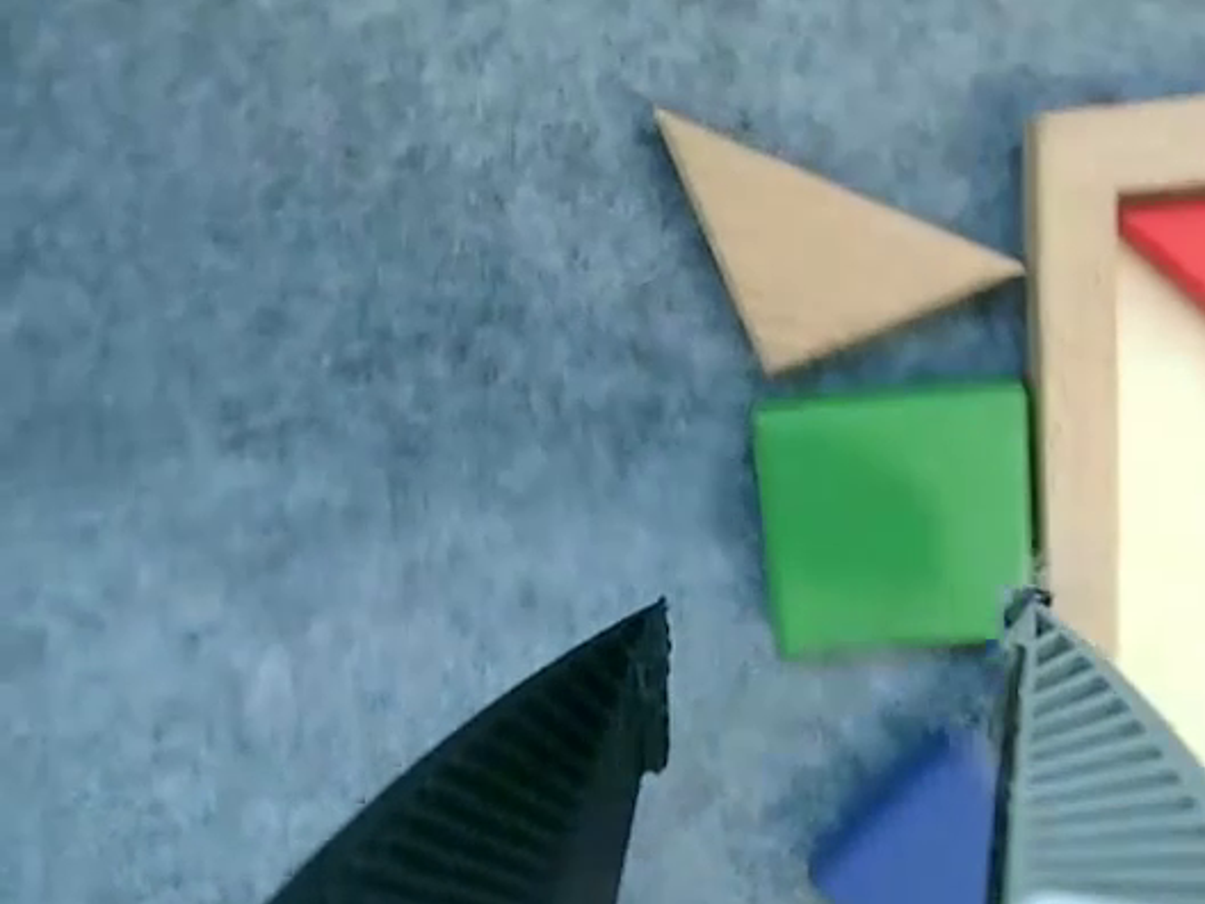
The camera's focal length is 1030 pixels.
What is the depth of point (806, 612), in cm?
14.1
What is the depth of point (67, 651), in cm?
15.8
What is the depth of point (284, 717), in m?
0.160
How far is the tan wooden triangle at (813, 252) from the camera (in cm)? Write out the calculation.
Real size ≈ 2.4 cm
Opposite edges: (763, 368), (842, 186)
Size in the image = √((842 − 763)² + (368 − 186)²) = 198 px
Depth = focal length × real size ÷ size in the image = 1030 × 2.4 ÷ 198 = 12.5 cm
